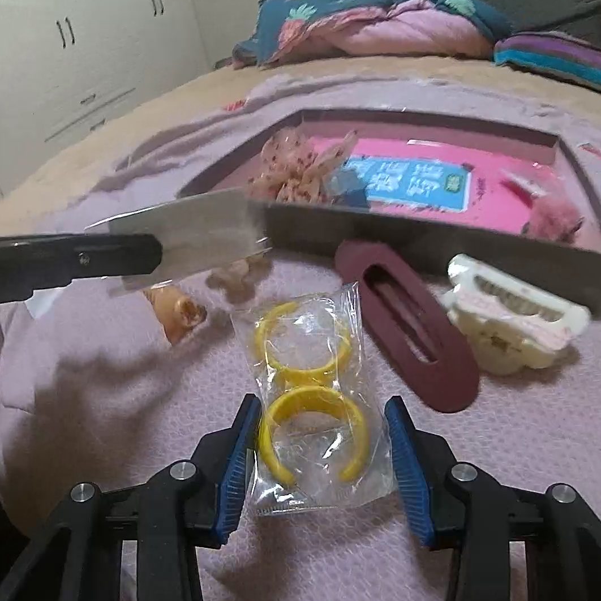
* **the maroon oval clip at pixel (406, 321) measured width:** 3.7 centimeters
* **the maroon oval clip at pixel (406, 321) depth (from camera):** 16.4 centimeters
